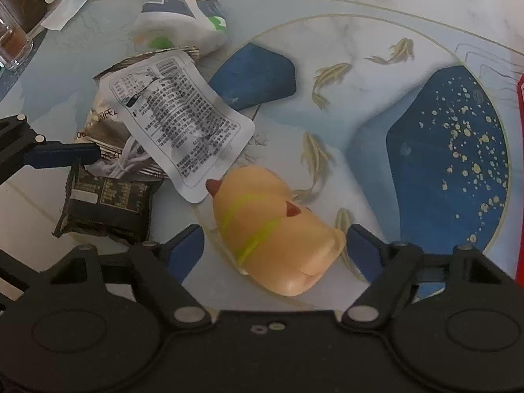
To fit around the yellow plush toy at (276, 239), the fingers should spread 1.5 in.
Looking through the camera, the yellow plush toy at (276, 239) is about 4.6 in away.
